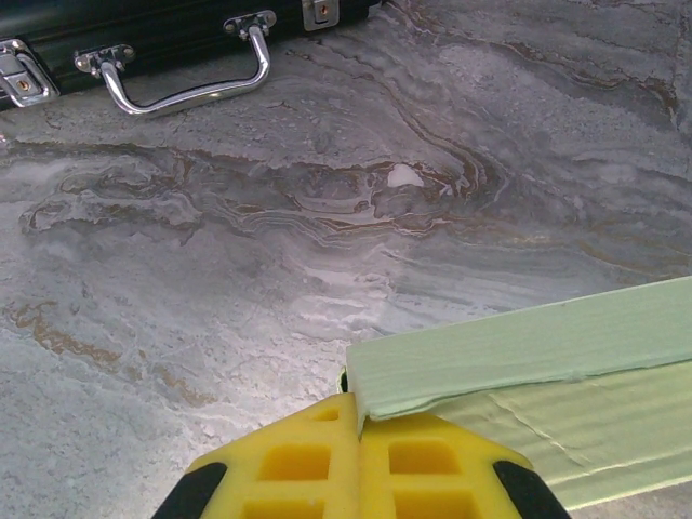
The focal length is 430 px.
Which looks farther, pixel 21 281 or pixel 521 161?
pixel 521 161

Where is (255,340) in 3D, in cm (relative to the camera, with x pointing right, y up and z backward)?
(-4.8, -4.0, -21.3)

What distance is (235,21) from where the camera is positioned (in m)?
0.276

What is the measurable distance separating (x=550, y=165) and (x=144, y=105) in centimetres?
27.0

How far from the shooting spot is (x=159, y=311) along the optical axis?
21.9 cm

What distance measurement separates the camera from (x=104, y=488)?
0.598ft

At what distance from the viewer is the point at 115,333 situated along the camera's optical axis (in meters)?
0.214

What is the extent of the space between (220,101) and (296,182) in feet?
0.291

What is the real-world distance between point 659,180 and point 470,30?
0.173 metres

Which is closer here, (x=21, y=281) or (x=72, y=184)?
(x=21, y=281)

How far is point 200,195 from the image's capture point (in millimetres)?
253

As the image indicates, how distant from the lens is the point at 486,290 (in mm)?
226

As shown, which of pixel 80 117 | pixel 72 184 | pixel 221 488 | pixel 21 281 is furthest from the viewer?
pixel 80 117

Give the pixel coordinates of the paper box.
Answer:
[541, 369]

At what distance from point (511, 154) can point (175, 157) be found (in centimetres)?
21.2

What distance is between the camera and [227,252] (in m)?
0.235

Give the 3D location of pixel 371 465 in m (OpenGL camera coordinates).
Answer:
(0.003, -0.030, -0.062)

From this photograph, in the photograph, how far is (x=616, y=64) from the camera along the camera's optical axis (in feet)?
1.007
